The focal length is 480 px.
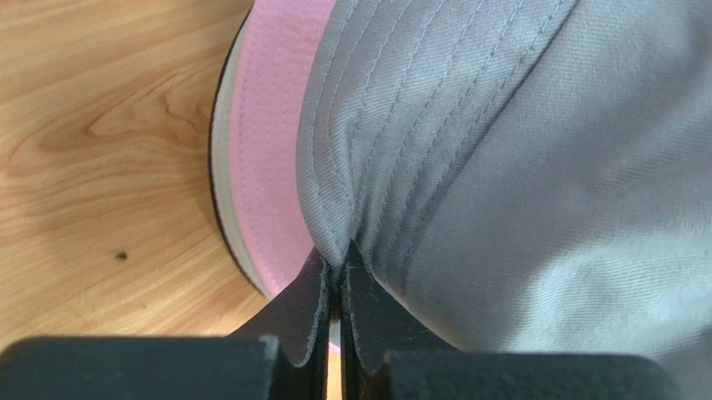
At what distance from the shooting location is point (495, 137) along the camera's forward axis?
0.419ft

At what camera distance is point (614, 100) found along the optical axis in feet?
0.428

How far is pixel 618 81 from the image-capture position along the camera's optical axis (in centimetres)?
13.1

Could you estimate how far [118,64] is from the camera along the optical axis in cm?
23.6

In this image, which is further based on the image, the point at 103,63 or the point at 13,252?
the point at 103,63

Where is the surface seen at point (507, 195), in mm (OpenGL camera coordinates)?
(40, 1, -129)

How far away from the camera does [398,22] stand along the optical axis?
0.407ft

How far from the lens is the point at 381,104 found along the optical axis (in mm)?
122

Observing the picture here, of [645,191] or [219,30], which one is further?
[219,30]

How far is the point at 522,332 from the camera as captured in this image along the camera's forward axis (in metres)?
0.124

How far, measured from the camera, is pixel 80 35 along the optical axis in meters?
0.227

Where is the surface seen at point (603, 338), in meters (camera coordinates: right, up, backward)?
(0.065, -0.037, -0.129)

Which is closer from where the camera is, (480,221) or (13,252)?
(480,221)

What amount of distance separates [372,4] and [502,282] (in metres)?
0.080

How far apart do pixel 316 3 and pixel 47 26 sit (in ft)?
0.464

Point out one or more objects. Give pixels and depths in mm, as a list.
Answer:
- pink brim (270, 153): 163 mm

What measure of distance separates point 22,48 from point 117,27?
0.146 feet

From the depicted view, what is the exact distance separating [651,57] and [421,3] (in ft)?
0.213
